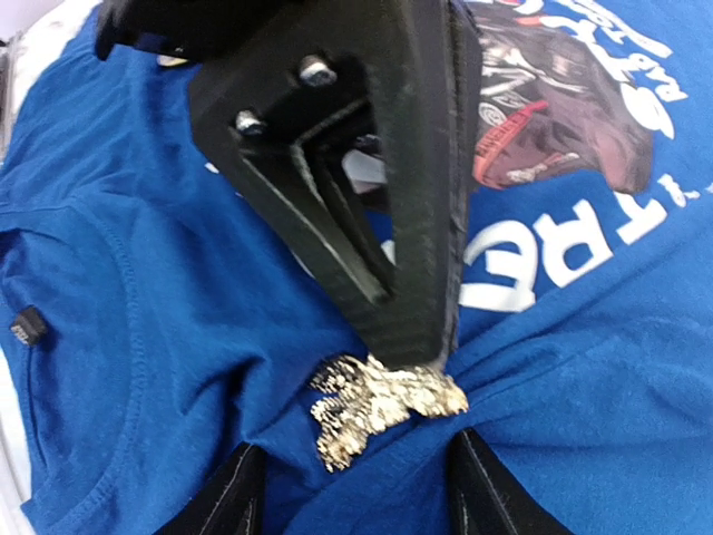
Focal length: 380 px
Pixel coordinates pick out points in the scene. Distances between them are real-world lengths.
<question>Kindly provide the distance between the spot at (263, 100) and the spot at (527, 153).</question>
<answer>10.2 centimetres</answer>
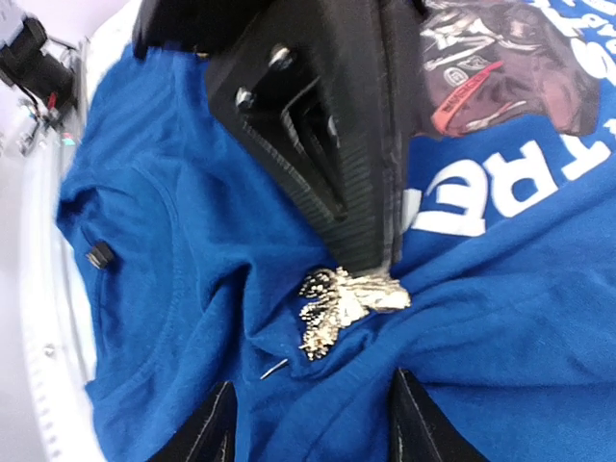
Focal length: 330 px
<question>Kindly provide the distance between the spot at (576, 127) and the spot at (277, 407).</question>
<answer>16.5 centimetres</answer>
